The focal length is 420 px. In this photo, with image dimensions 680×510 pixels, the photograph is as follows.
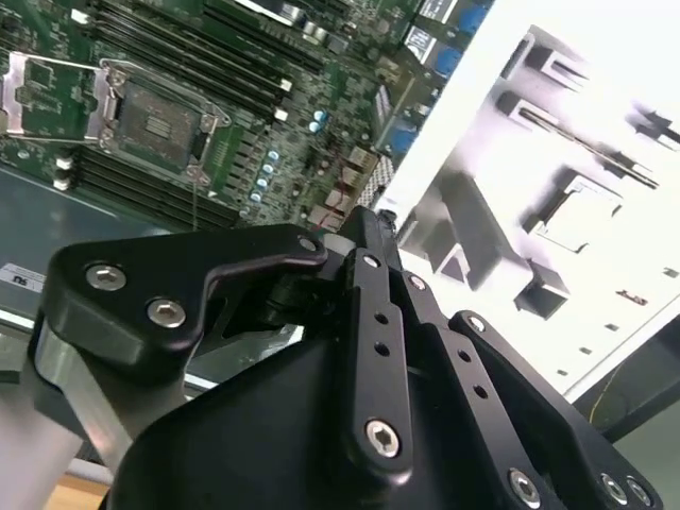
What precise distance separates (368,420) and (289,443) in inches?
0.49

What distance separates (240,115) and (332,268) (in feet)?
0.825

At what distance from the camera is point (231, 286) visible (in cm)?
9.2

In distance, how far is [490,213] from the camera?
0.300 metres

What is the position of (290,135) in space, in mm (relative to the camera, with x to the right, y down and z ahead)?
(-38, -94, 335)

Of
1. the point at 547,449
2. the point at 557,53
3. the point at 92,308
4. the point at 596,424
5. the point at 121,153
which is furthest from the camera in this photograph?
the point at 596,424

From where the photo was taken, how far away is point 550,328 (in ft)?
1.487

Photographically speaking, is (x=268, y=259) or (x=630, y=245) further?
(x=630, y=245)

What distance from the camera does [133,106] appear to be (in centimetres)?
32.3

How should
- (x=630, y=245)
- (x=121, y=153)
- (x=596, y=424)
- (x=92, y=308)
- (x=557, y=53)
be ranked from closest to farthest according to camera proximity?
(x=92, y=308)
(x=557, y=53)
(x=121, y=153)
(x=630, y=245)
(x=596, y=424)

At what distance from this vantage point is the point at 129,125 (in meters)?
0.331

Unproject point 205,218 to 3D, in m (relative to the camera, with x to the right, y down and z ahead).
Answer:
(-0.118, -0.031, 0.375)

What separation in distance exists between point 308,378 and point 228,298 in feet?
0.093

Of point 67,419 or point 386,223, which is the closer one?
point 67,419

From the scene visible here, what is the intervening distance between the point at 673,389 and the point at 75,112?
2.112 meters

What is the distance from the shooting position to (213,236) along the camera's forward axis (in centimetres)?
9.6

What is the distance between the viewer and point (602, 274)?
0.413 meters

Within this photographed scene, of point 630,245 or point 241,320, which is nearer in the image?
point 241,320

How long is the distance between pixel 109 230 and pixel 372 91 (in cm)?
24.6

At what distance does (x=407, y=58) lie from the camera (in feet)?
0.813

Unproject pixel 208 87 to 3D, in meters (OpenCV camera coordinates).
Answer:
(-0.098, -0.125, 0.316)

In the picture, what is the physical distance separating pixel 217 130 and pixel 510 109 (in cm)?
22.6

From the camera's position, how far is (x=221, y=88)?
1.039ft
